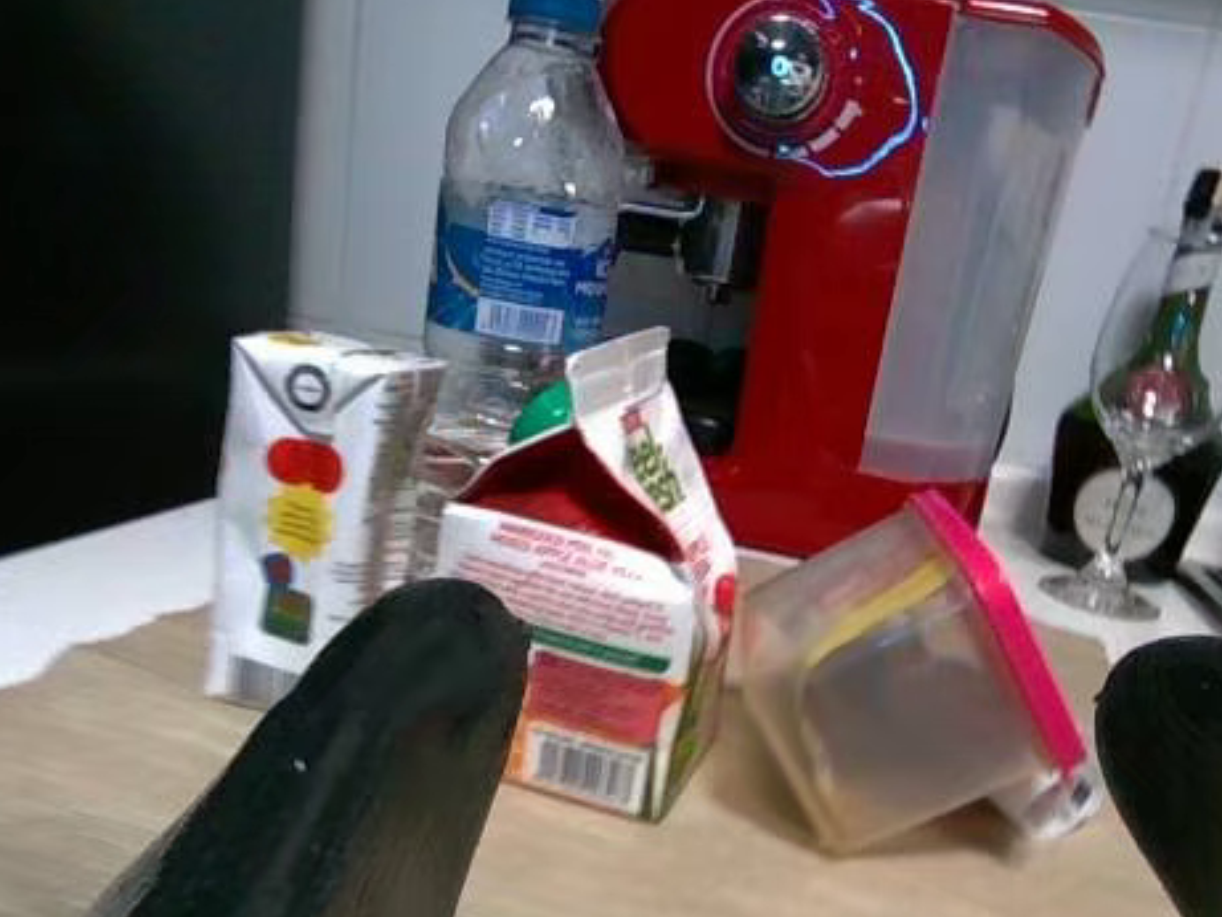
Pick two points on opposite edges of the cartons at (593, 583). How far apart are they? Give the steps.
True span: about 9.6 cm
Edges: (544, 429), (667, 812)
Span in the image = sqrt((667 - 544)^2 + (812 - 429)^2) = 402 px
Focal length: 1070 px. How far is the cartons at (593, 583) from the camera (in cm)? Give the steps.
Distance from the camera = focal length * true span / span in the image = 1070 * 9.6 / 402 = 25.6 cm
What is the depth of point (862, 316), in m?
0.502
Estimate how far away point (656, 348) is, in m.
0.280
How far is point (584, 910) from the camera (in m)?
0.224
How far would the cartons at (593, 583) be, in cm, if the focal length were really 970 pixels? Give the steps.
Distance from the camera = focal length * true span / span in the image = 970 * 9.6 / 402 = 23.2 cm
